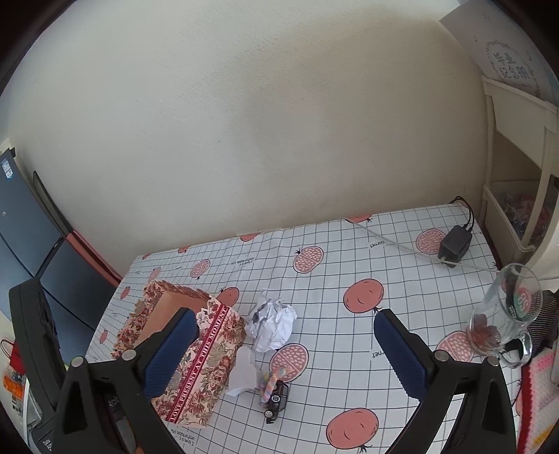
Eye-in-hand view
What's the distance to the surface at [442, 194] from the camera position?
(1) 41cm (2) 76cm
1
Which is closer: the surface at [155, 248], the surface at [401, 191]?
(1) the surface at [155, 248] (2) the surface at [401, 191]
2
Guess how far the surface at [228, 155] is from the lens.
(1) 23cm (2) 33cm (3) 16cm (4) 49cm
4
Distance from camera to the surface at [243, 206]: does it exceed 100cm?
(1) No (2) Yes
1
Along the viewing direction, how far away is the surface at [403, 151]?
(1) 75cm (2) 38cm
2
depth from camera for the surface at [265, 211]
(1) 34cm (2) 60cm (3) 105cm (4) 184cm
2
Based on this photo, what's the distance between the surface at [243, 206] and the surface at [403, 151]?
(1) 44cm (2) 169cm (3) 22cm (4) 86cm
1
